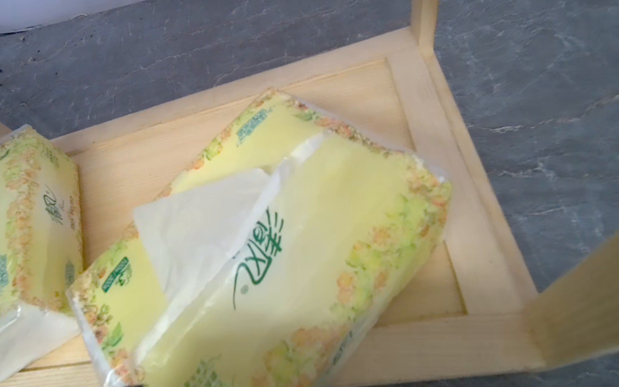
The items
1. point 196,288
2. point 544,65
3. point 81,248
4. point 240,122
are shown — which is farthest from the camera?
point 544,65

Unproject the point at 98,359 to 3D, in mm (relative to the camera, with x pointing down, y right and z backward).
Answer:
(54, -74, -107)

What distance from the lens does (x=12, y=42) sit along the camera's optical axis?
393 mm

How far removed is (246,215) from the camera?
0.380ft

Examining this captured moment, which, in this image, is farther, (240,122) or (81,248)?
(81,248)

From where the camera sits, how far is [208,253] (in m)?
0.112

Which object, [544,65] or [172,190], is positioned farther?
[544,65]

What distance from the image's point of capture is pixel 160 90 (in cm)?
27.8

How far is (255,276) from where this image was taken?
0.105 m

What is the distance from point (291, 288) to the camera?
0.105m

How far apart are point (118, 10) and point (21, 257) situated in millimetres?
319

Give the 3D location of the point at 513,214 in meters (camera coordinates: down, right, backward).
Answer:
(0.010, 0.095, -0.174)

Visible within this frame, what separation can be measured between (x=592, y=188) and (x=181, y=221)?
0.185 meters

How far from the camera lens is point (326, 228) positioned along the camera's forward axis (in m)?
0.114

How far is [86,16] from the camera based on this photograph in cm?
37.9

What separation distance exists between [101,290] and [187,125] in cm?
13.4

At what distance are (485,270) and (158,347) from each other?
12.5 centimetres

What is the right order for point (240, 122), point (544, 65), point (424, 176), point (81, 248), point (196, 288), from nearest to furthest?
1. point (196, 288)
2. point (424, 176)
3. point (240, 122)
4. point (81, 248)
5. point (544, 65)

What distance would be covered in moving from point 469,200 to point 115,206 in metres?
0.201

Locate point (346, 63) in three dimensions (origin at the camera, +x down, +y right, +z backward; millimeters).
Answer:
(-77, 22, -227)

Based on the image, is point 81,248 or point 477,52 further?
point 477,52

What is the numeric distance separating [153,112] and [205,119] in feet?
0.159

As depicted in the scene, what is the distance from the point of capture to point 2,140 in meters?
0.190
